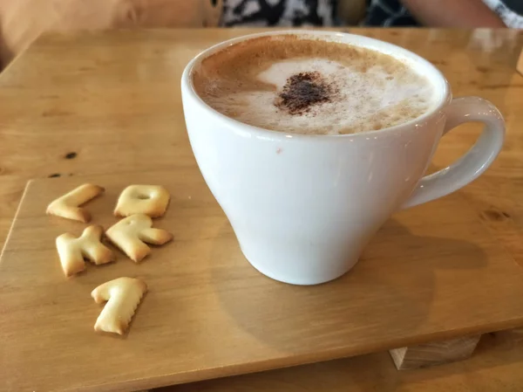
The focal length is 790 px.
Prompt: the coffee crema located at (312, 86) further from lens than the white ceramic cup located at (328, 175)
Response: yes

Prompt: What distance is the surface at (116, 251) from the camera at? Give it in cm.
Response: 30.1 centimetres, roughly.

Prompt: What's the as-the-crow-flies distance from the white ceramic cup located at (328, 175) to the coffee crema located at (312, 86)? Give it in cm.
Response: It's about 5.4 centimetres.

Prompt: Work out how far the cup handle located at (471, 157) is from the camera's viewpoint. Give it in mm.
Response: I'd estimate 292 millimetres.

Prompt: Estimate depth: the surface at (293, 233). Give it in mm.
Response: Roughly 270 millimetres.

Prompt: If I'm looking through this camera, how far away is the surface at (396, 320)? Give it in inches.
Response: Its depth is about 10.9 inches.

